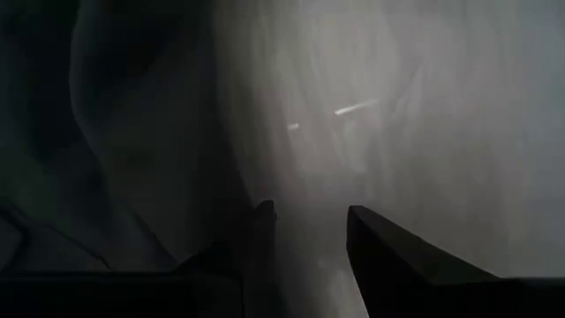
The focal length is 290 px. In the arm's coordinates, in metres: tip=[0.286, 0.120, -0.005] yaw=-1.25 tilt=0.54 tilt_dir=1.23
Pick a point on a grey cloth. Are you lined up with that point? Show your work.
Grey cloth: at (177, 177)
Going straight down, the gripper lands at: (317, 205)
Gap right in the image ≈ -0.061 m
Gap up in the image ≈ 0.010 m
Image right, in the arm's axes = (cos(yaw), sin(yaw)) = (cos(-1.25), sin(-1.25)) = (0.315, -0.949)
Image up, in the arm's axes = (-sin(yaw), cos(yaw)) = (0.949, 0.315)
Move = gap right · image right + gap up · image up = -0.061 · (0.315, -0.949) + 0.010 · (0.949, 0.315) = (-0.010, 0.061) m
Target = tip + move = (0.286, 0.120) + (-0.010, 0.061) = (0.276, 0.181) m
Length of the move = √((-0.010)² + 0.061²) = 0.062 m
Lined up (within 0.02 m)? 0.062 ≥ 0.02, so no
